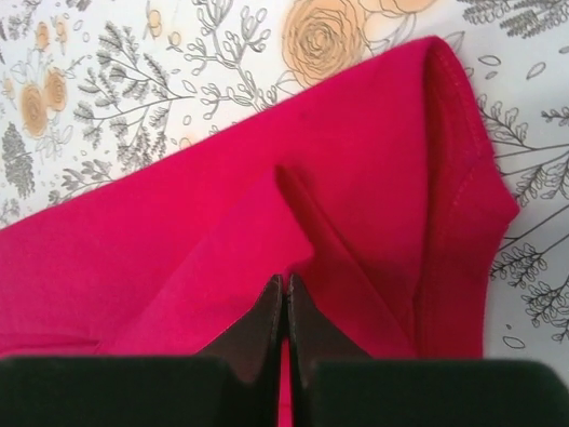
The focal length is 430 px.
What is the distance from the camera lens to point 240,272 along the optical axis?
7.74 inches

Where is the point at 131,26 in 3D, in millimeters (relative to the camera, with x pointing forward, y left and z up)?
(243, 87, 105)

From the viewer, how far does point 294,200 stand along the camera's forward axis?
181 mm

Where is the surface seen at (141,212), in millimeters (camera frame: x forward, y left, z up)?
(257, 86, 1)

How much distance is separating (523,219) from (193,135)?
160mm

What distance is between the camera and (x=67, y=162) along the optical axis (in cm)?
31.2

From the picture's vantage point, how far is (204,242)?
216 millimetres

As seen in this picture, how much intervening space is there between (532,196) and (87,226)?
0.271 m

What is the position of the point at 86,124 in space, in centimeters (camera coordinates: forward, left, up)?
(28.7, 13.3, 5.9)

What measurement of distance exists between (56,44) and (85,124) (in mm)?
60

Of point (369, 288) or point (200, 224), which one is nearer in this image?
point (369, 288)

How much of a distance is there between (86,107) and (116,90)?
37mm

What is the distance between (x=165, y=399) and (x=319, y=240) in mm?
146

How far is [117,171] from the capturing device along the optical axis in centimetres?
27.5

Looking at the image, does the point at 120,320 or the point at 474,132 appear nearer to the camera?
the point at 474,132

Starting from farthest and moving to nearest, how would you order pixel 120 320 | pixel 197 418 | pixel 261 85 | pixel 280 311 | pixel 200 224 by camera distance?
pixel 120 320 → pixel 200 224 → pixel 261 85 → pixel 280 311 → pixel 197 418

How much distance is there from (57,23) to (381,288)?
0.275 metres

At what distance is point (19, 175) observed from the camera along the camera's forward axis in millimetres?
365

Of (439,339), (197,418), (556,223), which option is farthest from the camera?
(439,339)

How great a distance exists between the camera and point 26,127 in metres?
0.342

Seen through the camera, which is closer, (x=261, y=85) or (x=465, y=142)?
(x=465, y=142)

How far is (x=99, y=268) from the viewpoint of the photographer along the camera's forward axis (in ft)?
0.971

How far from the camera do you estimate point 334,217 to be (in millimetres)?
174
